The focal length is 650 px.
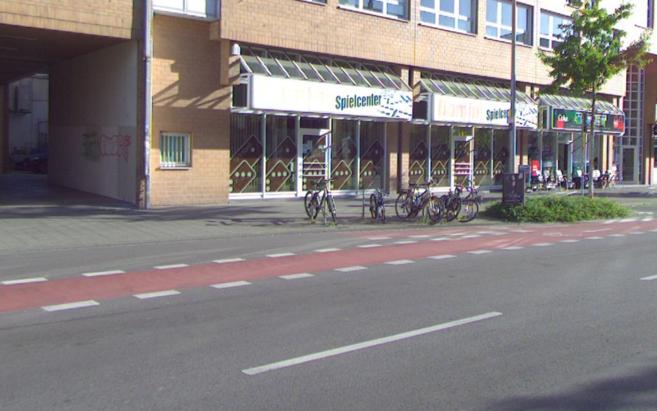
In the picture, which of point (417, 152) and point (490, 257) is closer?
point (490, 257)

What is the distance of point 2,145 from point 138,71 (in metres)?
17.1

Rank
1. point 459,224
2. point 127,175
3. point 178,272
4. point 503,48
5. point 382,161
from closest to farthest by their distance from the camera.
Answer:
point 178,272 < point 459,224 < point 127,175 < point 382,161 < point 503,48

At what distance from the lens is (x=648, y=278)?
8527mm

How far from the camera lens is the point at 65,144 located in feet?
73.3

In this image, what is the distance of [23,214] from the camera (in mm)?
15379

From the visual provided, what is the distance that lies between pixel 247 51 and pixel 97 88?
196 inches

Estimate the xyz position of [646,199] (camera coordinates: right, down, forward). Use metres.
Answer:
(12.32, -0.21, 24.98)

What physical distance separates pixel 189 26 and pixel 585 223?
12.2 metres

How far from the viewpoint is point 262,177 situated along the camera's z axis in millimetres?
20953

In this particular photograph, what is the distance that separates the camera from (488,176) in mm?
28176

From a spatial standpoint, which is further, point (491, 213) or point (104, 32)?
point (491, 213)

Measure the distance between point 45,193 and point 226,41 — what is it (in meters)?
6.85

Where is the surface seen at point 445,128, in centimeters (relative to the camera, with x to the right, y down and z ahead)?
(477, -301, 2632)

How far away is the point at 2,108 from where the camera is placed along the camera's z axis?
30.9 metres

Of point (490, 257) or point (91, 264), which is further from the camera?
point (490, 257)

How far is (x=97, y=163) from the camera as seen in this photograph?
19941 mm

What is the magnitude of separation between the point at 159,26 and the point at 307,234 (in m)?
8.16

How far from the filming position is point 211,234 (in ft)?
44.5

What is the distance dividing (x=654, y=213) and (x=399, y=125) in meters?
9.15

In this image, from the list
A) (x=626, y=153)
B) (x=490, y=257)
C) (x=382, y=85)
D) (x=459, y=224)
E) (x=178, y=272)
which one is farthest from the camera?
(x=626, y=153)

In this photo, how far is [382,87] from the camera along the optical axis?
21968 mm

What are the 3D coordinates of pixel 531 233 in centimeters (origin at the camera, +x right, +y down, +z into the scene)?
(445, 58, 1423)
